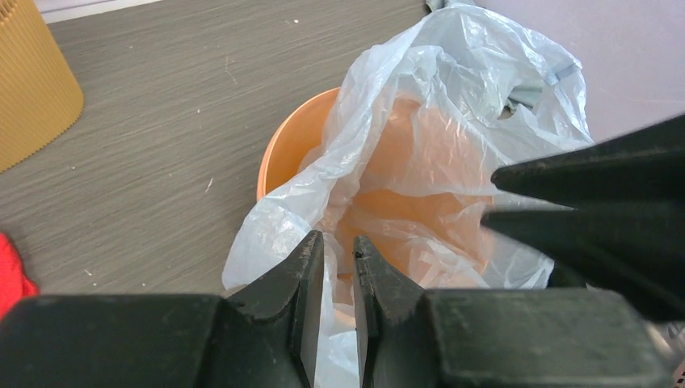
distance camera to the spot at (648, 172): 0.125 meters
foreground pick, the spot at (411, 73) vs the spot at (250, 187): the spot at (411, 73)
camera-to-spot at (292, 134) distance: 0.324 meters
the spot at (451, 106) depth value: 0.330 meters
